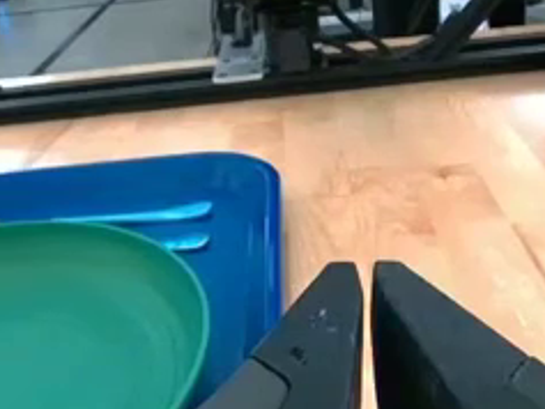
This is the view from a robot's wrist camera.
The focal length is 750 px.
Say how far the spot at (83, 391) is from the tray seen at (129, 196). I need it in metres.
approximately 0.225 metres
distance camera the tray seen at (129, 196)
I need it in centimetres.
approximately 56.2 centimetres
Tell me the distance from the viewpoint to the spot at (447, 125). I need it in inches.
approximately 24.9 inches
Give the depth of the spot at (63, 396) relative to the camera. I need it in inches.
approximately 14.1 inches
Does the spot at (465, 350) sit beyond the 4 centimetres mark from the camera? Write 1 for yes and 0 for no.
1
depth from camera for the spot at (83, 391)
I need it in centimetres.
approximately 35.8 centimetres
